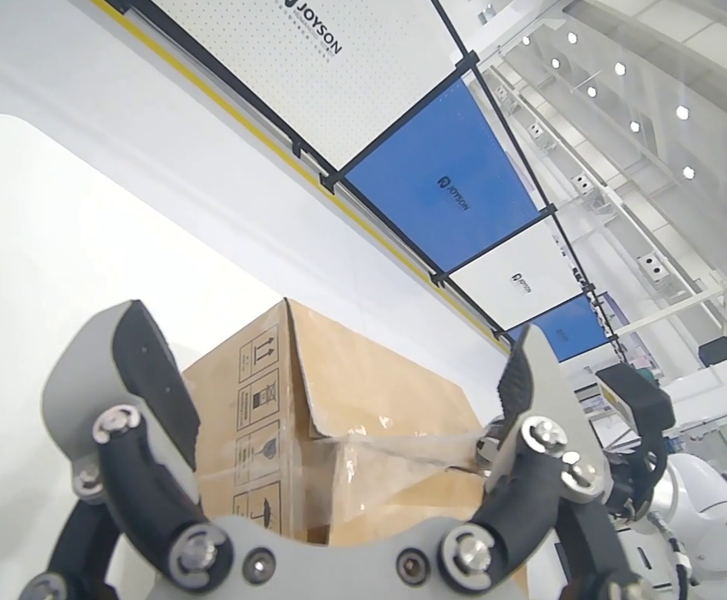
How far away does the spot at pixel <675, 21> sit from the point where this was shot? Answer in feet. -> ~18.5 feet.
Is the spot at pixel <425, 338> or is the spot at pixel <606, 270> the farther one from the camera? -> The spot at pixel <606, 270>.
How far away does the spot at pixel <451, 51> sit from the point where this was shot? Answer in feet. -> ~6.6 feet.
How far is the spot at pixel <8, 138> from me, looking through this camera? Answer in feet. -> ~1.1 feet.
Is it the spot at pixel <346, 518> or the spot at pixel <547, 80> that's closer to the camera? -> The spot at pixel <346, 518>.
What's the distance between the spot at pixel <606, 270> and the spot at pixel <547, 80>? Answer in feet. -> ~13.0 feet.
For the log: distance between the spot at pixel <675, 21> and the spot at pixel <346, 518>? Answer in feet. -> ~28.3 feet.
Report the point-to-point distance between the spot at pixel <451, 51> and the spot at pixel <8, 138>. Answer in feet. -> ~7.3 feet.
